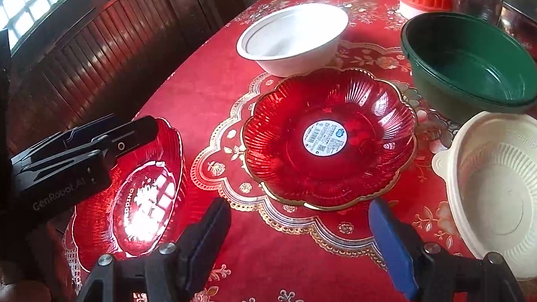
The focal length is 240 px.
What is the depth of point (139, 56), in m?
0.505
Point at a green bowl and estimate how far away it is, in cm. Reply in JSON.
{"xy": [471, 66], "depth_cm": 25.4}
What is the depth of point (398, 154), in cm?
19.1
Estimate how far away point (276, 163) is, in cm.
22.2
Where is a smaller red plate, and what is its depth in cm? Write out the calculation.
Position in the image: (329, 139)
Edges: (241, 137), (416, 140)
Size in pixels = √((416 - 241)² + (140 - 137)²) = 175 px
Actual size ≈ 16.1 cm
Depth = focal length · actual size / size in pixels = 240 · 16.1 / 175 = 22.1 cm
